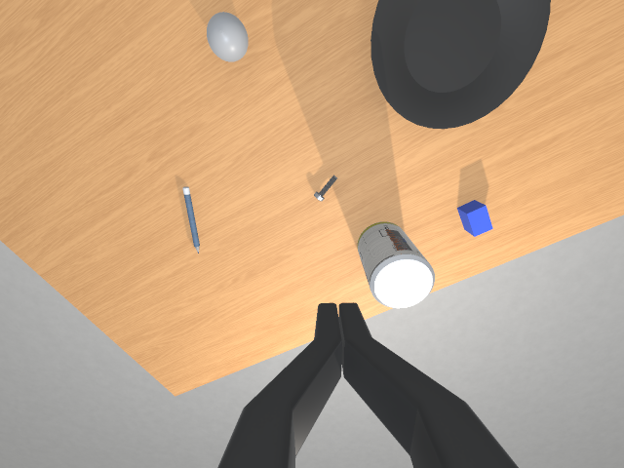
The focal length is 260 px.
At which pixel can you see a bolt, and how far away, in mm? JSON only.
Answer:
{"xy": [325, 188], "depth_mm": 351}

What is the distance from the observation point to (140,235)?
39.6 cm

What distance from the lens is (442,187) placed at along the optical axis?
0.359 meters

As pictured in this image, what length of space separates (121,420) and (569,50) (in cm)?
304.8

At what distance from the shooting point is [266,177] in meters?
0.358

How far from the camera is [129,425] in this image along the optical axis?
207.9cm

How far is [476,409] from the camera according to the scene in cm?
192.7

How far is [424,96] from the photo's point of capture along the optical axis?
0.309m

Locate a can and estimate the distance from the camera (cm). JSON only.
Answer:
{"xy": [394, 266], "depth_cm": 28.5}

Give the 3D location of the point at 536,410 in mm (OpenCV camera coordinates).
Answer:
(1680, 1323, 1925)

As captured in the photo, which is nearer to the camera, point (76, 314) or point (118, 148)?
point (118, 148)

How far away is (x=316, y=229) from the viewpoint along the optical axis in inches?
15.26

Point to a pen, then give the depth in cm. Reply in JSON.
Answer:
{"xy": [191, 217], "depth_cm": 37.5}

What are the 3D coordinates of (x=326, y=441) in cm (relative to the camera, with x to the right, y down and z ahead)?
(11.6, 170.4, 211.7)

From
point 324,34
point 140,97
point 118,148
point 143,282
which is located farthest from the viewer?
point 143,282

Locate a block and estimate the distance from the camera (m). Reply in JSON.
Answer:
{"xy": [475, 217], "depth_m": 0.348}

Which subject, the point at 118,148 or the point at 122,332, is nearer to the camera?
the point at 118,148

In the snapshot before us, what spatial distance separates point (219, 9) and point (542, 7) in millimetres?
342

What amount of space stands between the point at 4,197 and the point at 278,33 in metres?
0.454

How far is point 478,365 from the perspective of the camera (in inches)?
68.83

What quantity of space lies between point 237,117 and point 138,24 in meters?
0.139

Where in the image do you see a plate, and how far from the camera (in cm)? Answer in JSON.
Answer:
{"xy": [454, 56], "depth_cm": 29.5}

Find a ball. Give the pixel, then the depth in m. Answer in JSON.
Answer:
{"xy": [227, 36], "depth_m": 0.260}
